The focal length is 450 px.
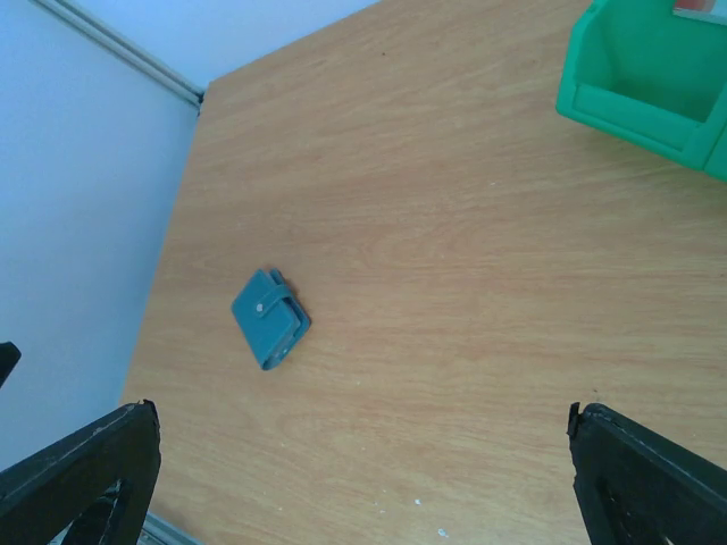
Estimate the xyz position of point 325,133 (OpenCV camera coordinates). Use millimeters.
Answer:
(-46, -178, 585)

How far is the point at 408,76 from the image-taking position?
1.719ft

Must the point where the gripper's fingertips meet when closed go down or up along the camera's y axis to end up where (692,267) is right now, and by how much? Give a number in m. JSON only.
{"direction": "up", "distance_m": 0.035}

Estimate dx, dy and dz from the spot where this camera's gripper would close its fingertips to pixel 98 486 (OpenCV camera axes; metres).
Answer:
(-0.044, 0.003, -0.021)

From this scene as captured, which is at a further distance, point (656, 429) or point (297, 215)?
point (297, 215)

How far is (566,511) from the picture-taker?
0.305m

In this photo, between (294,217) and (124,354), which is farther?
(124,354)

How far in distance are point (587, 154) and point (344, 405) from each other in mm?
316

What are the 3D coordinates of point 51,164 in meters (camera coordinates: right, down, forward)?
(-0.483, -0.165, 0.692)

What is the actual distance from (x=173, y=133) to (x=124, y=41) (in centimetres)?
16.7

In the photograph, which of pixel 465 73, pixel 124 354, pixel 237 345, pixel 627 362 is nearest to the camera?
pixel 627 362

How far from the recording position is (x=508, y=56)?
0.447m

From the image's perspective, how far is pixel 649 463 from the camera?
6.8 centimetres

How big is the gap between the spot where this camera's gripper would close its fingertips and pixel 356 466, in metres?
0.351

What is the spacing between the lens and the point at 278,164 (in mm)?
626

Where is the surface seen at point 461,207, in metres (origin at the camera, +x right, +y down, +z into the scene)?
(0.097, -0.059, 0.427)

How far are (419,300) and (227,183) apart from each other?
0.409 metres

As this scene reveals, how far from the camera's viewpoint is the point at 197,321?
2.073 ft

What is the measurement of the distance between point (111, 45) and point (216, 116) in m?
0.206

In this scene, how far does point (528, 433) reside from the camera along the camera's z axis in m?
0.334

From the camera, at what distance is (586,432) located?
86 millimetres

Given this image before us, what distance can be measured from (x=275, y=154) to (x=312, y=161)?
3.37 inches

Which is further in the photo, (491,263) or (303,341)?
(303,341)

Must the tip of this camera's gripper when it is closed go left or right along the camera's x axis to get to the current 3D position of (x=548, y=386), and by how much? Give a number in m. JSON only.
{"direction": "right", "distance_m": 0.141}

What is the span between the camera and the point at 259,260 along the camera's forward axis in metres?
0.587

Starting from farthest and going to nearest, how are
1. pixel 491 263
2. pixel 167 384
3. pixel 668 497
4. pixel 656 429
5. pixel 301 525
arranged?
pixel 167 384 > pixel 301 525 > pixel 491 263 > pixel 656 429 > pixel 668 497

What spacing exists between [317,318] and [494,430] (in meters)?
0.224
